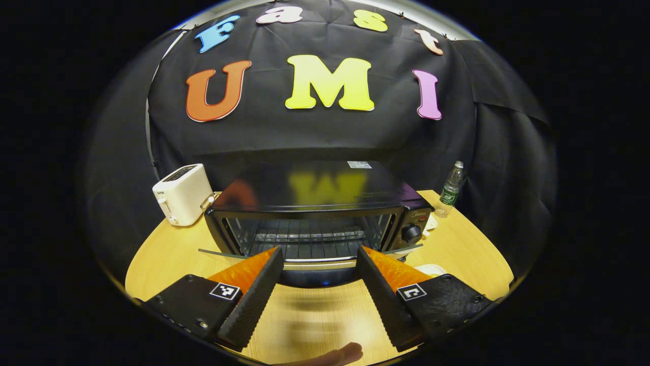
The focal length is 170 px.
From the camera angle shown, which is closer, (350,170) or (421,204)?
(421,204)

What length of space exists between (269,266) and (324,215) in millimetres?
88

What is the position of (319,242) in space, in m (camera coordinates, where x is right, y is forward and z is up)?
(-0.007, 0.297, -0.125)

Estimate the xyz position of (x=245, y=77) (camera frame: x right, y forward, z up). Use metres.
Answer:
(-0.279, 0.408, 0.447)

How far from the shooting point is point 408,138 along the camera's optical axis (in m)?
0.559

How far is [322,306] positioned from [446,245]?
0.336 metres

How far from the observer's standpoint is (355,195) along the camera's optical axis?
0.682ft

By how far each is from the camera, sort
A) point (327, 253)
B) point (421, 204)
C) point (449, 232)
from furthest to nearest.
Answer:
point (449, 232)
point (327, 253)
point (421, 204)

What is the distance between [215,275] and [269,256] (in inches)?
2.18

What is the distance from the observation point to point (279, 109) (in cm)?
47.6

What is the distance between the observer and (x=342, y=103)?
0.495 metres

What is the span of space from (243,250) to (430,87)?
0.884 metres

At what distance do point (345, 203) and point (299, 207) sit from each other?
2.15 inches

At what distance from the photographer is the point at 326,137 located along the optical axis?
53.2 centimetres

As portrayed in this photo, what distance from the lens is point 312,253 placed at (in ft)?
0.891

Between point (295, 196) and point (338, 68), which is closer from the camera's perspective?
point (295, 196)

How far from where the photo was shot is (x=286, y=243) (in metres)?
0.291

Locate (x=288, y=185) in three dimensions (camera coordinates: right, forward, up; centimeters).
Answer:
(-5.0, 23.3, 0.1)

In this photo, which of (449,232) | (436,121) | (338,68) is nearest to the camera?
(449,232)

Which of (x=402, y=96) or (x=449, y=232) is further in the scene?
(x=402, y=96)

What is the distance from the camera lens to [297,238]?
0.305 m

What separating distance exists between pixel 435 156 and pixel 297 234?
2.257 feet

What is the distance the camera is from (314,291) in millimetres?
229
